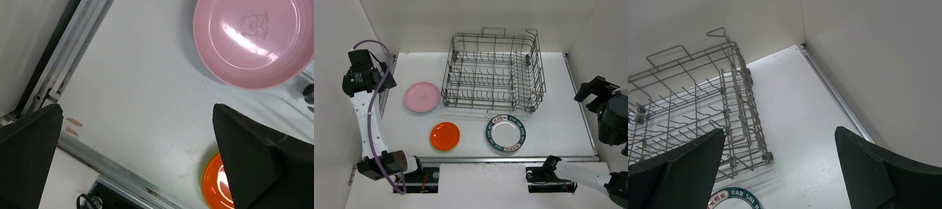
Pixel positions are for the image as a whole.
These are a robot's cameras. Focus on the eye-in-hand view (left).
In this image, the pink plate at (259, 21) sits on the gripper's right.
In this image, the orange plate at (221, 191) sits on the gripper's right.
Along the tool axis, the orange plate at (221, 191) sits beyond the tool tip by 4.8 cm.
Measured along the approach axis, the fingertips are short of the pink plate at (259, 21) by 25.2 cm.
